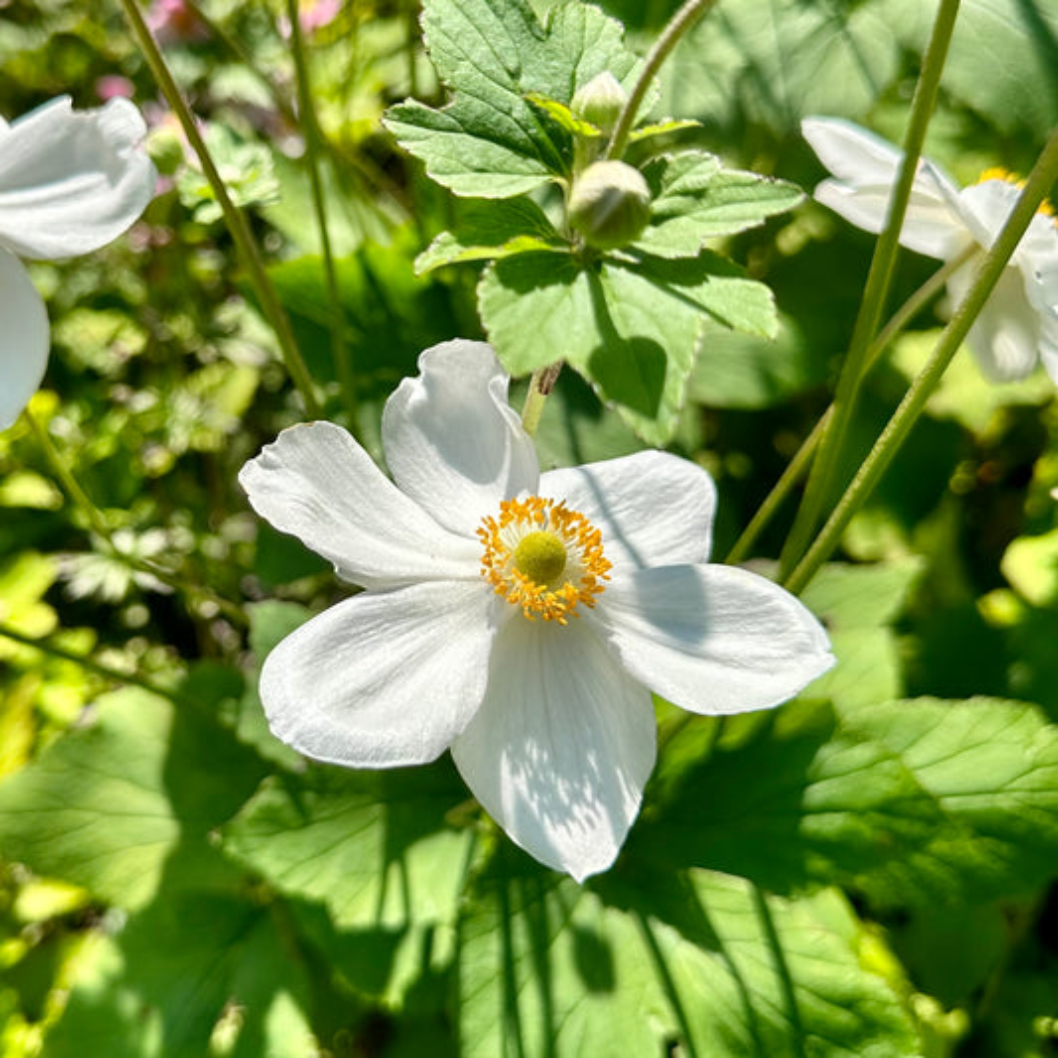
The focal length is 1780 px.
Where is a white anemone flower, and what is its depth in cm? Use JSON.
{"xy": [515, 610], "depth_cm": 23.8}
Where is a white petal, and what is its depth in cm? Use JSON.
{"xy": [560, 745], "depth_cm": 22.8}
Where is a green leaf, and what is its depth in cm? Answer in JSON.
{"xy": [665, 973], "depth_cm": 25.9}
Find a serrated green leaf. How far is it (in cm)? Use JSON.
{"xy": [618, 324], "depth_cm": 21.5}
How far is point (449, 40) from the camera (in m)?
0.22
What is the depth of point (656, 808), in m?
0.27
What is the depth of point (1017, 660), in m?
0.34
